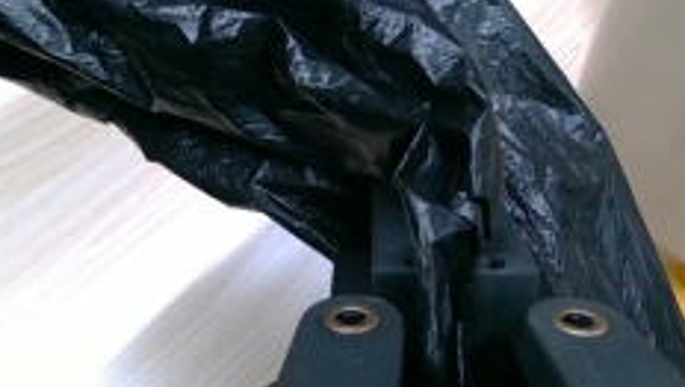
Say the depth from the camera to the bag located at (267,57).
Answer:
Approximately 0.106 m.
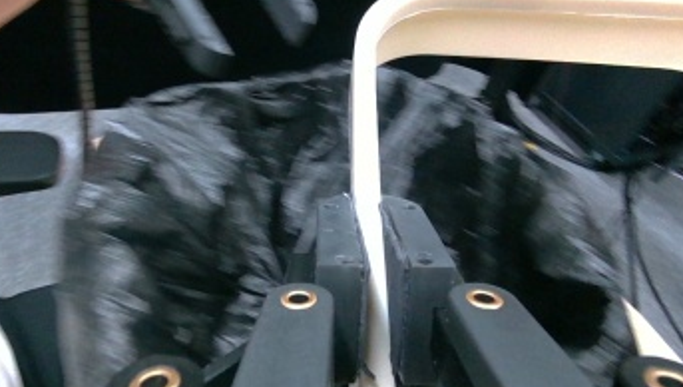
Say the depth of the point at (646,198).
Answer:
Approximately 1.699 m.
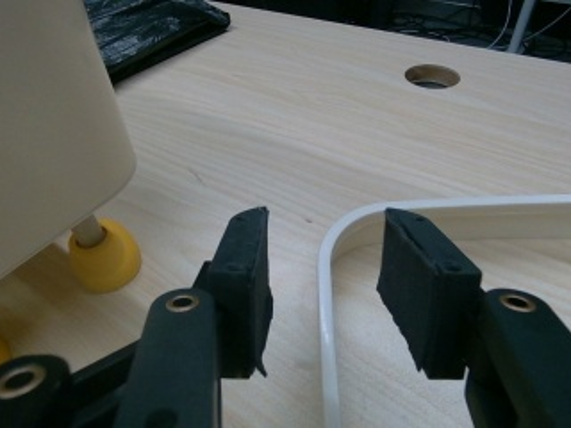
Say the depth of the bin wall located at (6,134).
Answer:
Approximately 0.112 m.
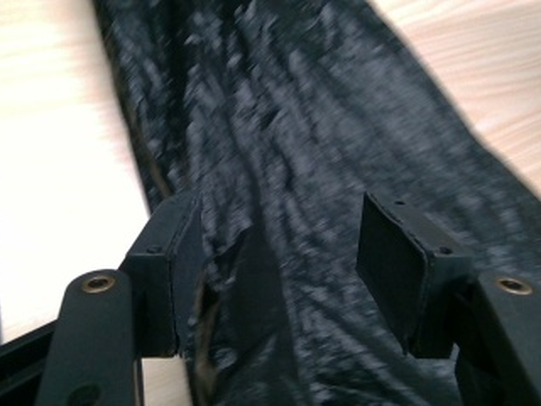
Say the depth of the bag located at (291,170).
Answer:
Approximately 0.183 m.
